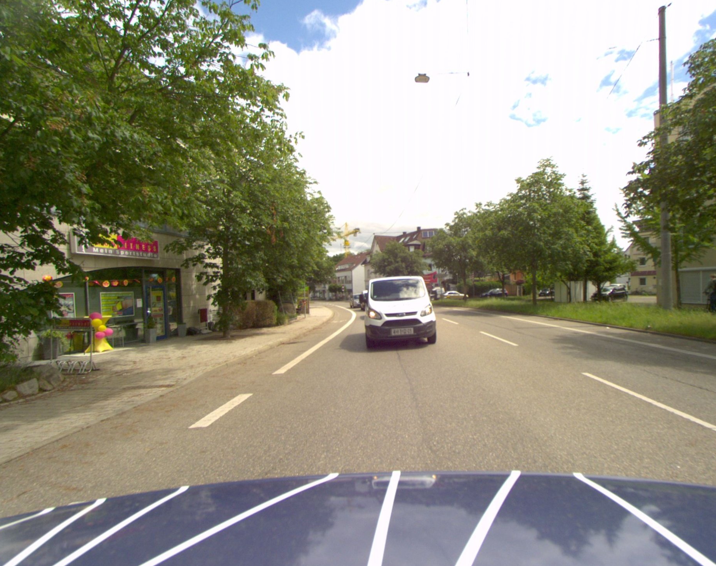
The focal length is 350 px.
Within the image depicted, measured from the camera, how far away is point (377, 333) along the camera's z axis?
9.00 meters

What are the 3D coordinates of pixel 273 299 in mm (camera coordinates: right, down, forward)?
(-5058, 1044, 22832)

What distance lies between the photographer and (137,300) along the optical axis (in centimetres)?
1662

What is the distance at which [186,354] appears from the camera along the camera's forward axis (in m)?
12.3

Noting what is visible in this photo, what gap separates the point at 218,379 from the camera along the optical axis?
8384 mm

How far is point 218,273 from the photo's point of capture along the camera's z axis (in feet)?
62.1

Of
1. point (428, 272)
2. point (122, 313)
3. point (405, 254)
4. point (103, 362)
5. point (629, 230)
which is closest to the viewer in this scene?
point (103, 362)

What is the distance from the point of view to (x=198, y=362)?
34.5ft

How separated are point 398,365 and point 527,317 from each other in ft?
44.4

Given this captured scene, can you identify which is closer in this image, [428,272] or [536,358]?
[536,358]

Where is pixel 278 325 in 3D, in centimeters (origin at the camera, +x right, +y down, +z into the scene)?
(-425, 240, 2022)

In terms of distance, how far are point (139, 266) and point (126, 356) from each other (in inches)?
149

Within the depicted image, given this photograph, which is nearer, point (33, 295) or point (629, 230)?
point (33, 295)

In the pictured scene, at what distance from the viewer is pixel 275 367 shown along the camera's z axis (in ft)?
30.1

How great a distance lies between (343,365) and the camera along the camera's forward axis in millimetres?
8353

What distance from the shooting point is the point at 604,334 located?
36.9 feet

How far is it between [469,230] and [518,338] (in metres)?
23.8

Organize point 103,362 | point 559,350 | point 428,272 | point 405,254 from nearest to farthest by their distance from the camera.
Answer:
point 559,350 < point 103,362 < point 405,254 < point 428,272

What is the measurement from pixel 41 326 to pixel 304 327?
12762 millimetres

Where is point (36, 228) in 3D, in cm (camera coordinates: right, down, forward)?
(-525, -89, 656)

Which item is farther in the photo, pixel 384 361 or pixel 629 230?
pixel 629 230

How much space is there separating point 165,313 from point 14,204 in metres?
11.0

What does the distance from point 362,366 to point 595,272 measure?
72.5 feet
